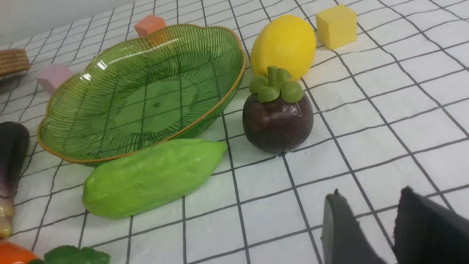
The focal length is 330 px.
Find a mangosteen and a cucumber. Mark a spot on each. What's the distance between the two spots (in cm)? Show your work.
Mangosteen: pixel (277, 109), depth ~ 26.5 cm
Cucumber: pixel (147, 179), depth ~ 26.5 cm
Gap in the image plane ~ 11.8 cm
Depth gap = 26.5 - 26.5 = 0.0 cm
Distance = sqrt(gap in the image plane**2 + depth gap**2) = sqrt(11.8**2 + 0.0**2) = 11.8 cm
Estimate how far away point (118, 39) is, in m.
0.587
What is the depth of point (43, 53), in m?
0.640
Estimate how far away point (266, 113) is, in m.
0.266
